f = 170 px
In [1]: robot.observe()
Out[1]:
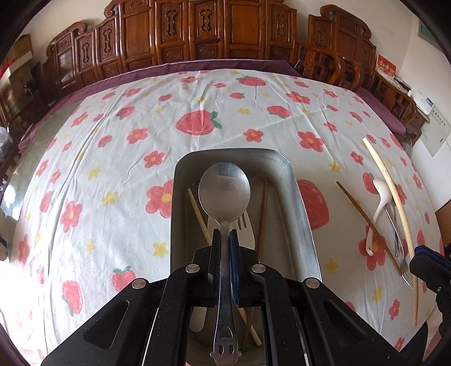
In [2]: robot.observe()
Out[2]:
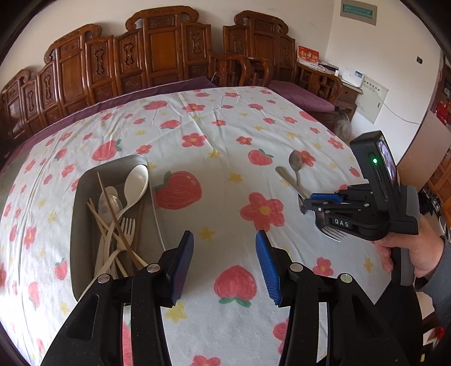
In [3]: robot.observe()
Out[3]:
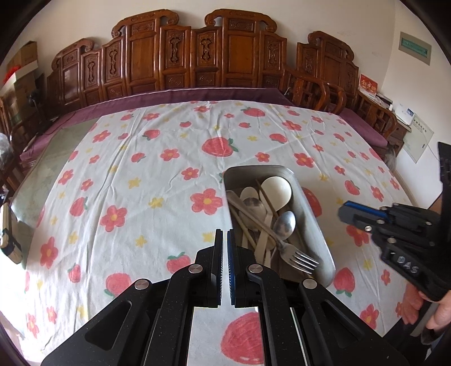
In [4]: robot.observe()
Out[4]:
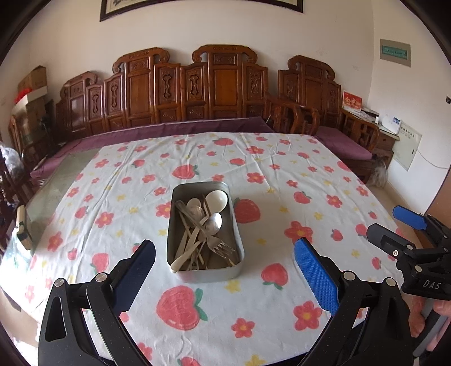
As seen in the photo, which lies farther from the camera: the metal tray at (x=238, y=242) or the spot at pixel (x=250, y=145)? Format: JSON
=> {"estimate": "spot at pixel (x=250, y=145)"}
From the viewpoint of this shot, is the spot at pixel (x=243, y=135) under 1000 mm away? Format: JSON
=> {"estimate": true}
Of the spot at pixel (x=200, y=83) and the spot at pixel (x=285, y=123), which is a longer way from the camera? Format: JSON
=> {"estimate": "spot at pixel (x=200, y=83)"}
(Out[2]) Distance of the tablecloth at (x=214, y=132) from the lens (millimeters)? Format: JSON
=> {"estimate_mm": 379}
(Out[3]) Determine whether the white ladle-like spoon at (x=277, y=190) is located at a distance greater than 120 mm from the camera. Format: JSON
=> {"estimate": true}
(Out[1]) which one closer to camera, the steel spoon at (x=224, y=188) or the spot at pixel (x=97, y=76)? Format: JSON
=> {"estimate": "steel spoon at (x=224, y=188)"}
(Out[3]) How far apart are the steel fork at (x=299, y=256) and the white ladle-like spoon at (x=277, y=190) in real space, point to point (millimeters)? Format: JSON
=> {"estimate_mm": 119}
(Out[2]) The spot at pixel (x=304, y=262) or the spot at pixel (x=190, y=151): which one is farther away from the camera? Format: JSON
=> {"estimate": "spot at pixel (x=190, y=151)"}
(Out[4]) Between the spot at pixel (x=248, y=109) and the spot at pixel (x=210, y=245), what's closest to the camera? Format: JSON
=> {"estimate": "spot at pixel (x=210, y=245)"}
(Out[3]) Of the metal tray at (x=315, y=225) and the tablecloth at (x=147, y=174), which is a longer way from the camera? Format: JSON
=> {"estimate": "tablecloth"}
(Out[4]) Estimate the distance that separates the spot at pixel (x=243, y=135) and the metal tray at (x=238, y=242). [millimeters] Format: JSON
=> {"estimate_mm": 578}
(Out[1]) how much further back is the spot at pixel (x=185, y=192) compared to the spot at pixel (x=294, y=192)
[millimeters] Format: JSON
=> {"estimate_mm": 29}
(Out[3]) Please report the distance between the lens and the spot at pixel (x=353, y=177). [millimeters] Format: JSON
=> {"estimate_mm": 369}
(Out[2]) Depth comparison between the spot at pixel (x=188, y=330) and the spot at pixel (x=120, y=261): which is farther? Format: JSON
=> {"estimate": "spot at pixel (x=120, y=261)"}
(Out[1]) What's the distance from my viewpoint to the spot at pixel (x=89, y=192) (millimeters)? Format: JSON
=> {"estimate_mm": 213}
